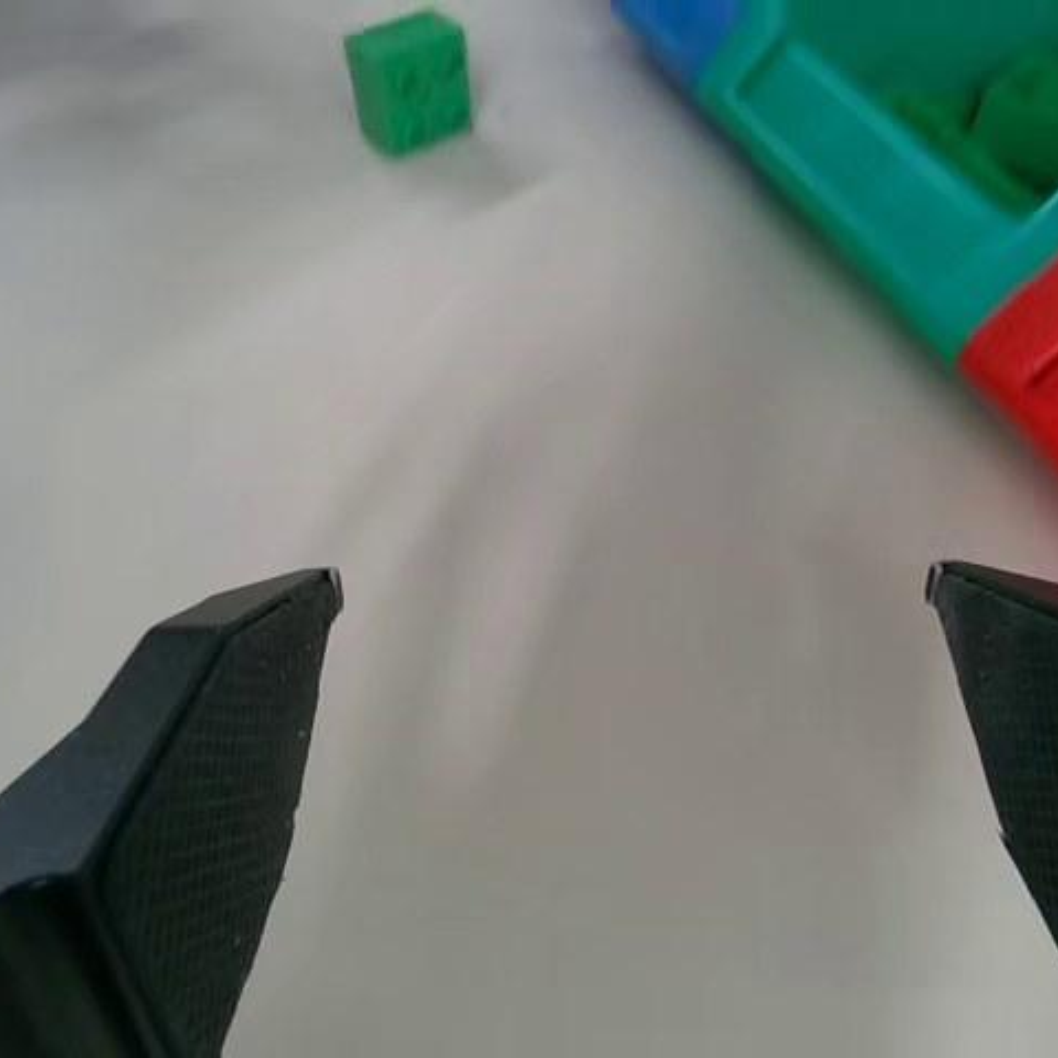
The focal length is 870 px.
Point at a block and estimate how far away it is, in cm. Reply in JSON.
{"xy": [411, 82], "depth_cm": 25.5}
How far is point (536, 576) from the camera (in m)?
0.190
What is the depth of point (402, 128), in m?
0.264
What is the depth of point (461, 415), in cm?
21.5
